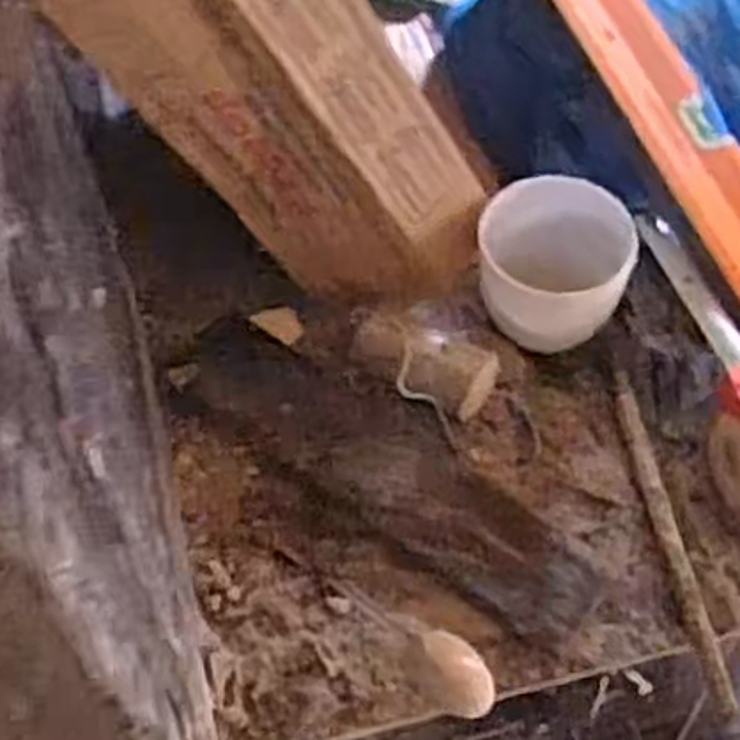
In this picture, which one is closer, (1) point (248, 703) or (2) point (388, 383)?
(1) point (248, 703)

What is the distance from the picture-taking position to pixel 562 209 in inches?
29.31

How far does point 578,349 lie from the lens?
2.536ft

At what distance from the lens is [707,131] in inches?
30.48

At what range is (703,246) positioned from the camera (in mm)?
743

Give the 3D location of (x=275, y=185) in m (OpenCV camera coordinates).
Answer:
(-0.054, -0.107, 0.688)

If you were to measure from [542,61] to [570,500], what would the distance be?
0.318 metres

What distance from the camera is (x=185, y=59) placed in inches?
24.18

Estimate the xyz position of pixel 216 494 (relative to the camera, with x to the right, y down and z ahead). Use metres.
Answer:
(-0.093, 0.076, 0.719)

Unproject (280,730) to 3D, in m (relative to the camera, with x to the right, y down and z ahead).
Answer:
(-0.047, 0.192, 0.628)

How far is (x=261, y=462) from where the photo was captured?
0.730m

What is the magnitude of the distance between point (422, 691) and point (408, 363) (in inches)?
7.86

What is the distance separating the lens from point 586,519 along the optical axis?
0.700 metres

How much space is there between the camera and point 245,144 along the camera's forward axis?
0.668 metres

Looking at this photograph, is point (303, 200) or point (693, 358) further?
point (693, 358)

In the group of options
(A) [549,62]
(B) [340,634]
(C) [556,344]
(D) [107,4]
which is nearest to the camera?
(D) [107,4]

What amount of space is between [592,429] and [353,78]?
263 mm

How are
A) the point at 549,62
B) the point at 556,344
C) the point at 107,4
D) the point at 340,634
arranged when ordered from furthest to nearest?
the point at 549,62, the point at 556,344, the point at 340,634, the point at 107,4

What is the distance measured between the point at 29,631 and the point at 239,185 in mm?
425

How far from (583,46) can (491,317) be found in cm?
19.9

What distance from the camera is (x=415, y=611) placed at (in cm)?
67.4

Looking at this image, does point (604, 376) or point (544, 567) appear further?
point (604, 376)

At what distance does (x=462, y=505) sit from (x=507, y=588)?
5.8cm
